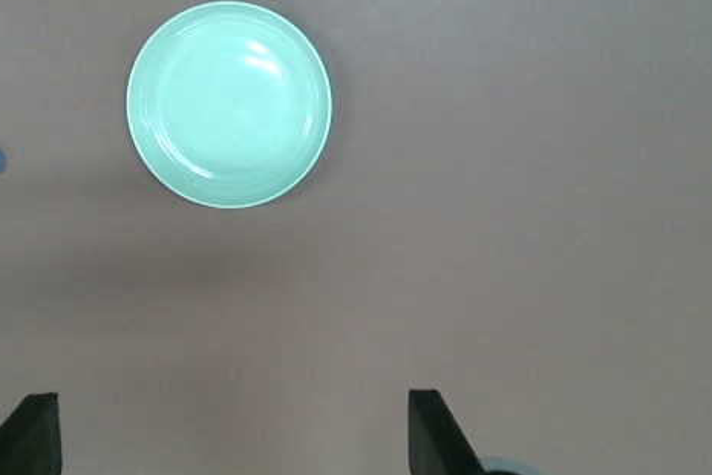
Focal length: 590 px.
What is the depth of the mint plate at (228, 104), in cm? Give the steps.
Real size ≈ 19.8 cm
Edges: (228, 2), (228, 207)
Size in pixels = 207 - 2 = 205 px
Depth = focal length · real size / size in pixels = 590 · 19.8 / 205 = 57.0 cm
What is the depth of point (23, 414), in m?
0.135
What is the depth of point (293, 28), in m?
0.563
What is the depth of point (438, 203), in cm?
60.4
